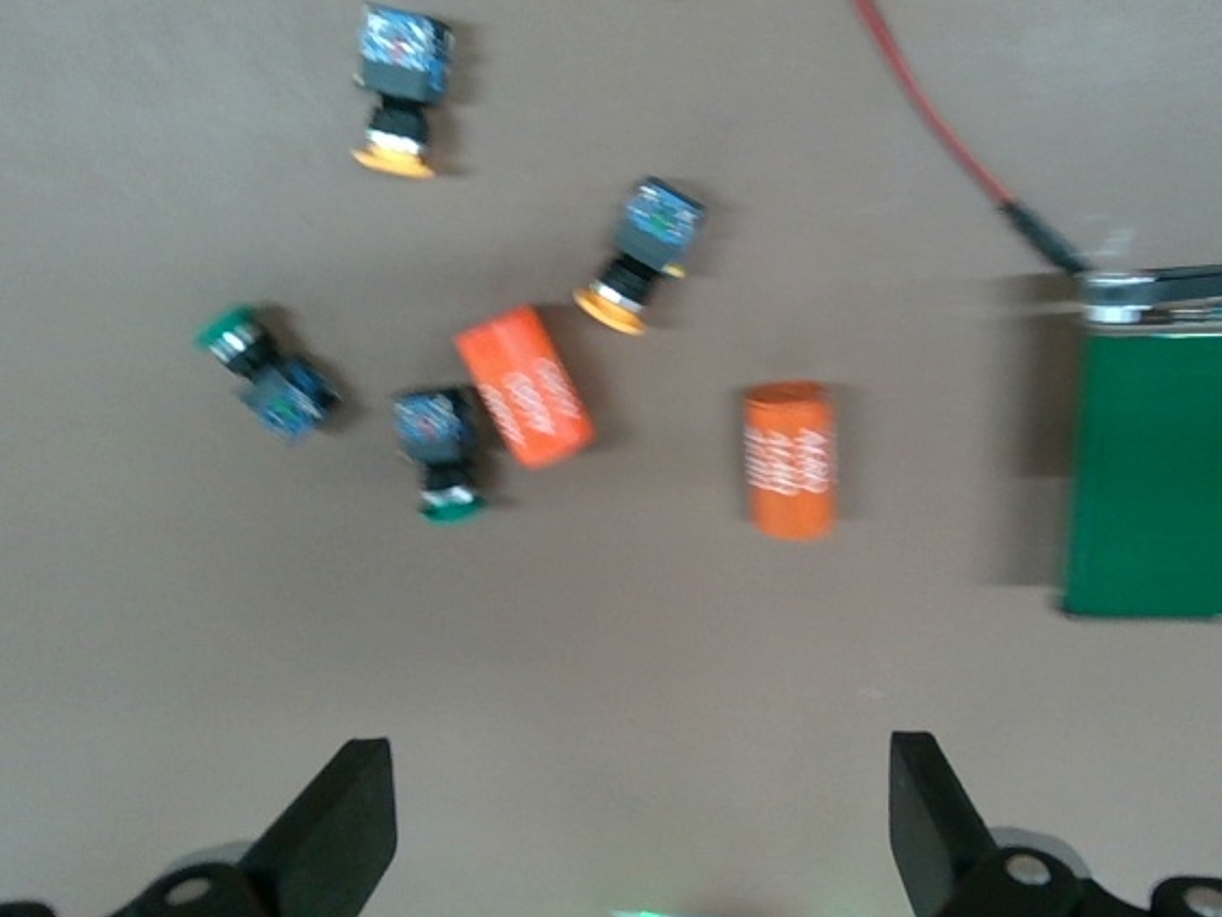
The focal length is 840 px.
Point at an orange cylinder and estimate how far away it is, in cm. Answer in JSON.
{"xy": [531, 399], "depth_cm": 45.7}
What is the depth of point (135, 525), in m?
0.557
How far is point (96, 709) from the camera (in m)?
0.616
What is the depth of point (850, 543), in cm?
51.1
